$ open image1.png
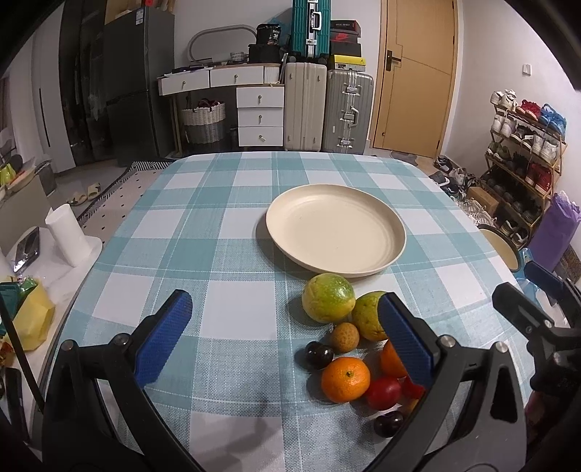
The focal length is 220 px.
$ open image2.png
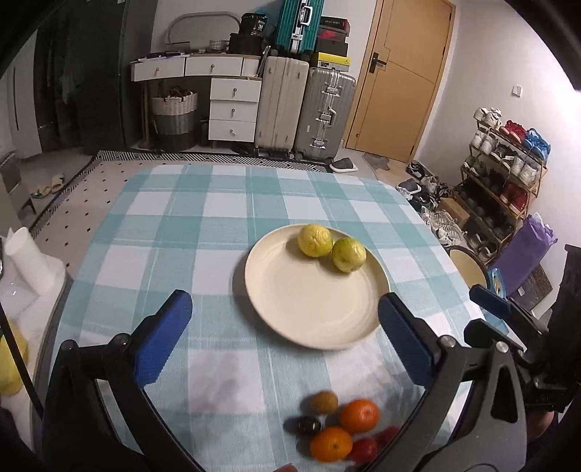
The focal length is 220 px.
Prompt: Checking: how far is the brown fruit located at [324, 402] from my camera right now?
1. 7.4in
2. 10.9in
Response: 1. 7.4in

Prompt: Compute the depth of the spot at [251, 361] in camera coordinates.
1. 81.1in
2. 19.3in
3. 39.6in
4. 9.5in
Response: 4. 9.5in

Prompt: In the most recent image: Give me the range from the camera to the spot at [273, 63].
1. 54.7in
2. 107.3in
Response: 1. 54.7in

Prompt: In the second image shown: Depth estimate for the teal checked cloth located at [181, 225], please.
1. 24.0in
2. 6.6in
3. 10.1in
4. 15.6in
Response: 4. 15.6in

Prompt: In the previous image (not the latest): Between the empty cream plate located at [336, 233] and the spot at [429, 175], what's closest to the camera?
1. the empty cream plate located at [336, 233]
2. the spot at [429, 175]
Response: 1. the empty cream plate located at [336, 233]

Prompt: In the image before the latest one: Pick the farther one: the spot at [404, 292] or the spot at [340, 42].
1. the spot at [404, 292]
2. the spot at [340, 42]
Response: 2. the spot at [340, 42]

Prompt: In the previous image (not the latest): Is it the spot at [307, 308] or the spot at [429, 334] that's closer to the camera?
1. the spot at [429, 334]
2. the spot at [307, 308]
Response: 1. the spot at [429, 334]

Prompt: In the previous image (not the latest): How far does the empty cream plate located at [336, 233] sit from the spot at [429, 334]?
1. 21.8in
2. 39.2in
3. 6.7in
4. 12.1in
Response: 4. 12.1in

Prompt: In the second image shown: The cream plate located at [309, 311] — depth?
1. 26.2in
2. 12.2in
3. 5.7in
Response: 2. 12.2in

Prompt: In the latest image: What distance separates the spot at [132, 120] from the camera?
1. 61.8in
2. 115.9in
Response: 1. 61.8in

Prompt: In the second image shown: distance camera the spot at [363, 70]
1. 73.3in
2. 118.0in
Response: 1. 73.3in

